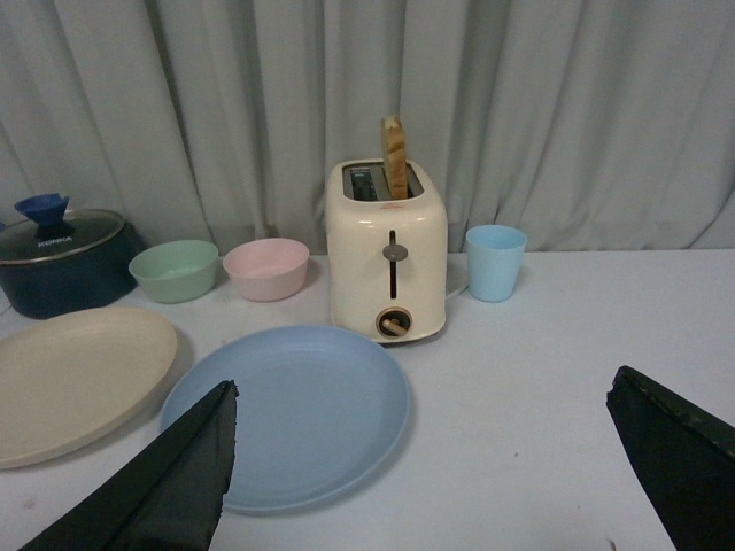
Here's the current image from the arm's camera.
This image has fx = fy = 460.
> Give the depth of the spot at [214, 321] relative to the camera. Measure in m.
0.580 meters.
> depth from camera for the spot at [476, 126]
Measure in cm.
61.1 centimeters.
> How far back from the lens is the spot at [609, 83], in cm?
57.7 centimeters.
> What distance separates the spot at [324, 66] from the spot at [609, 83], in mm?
362 millimeters.
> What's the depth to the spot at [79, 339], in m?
0.541 meters.
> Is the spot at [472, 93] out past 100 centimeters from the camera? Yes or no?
No.
